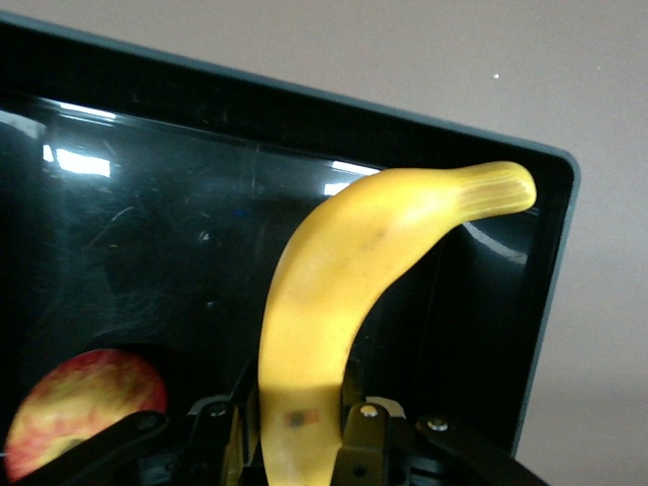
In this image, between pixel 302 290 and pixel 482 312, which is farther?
pixel 482 312

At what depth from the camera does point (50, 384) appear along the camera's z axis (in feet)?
0.650

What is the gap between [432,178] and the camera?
137mm

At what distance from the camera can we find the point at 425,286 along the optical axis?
28.0 centimetres

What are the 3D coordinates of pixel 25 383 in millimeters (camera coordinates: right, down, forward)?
(-185, 84, 239)

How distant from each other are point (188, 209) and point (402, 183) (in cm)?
15.7

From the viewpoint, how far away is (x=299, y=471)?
0.141 meters

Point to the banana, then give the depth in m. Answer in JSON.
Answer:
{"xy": [344, 274], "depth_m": 0.132}

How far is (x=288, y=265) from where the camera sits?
0.137 metres

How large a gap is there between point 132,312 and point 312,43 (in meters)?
0.206

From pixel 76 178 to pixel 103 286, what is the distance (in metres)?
0.066

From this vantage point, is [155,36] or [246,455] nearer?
[246,455]

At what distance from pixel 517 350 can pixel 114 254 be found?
0.773ft

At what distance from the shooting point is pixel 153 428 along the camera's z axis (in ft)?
0.353

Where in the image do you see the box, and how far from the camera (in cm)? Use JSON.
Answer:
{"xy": [547, 292], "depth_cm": 18.4}

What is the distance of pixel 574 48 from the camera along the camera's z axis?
11.15 inches

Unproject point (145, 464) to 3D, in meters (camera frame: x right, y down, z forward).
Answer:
(-0.048, 0.058, 0.103)

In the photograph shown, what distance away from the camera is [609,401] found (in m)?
0.325

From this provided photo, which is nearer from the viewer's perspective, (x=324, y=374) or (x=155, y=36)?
(x=324, y=374)
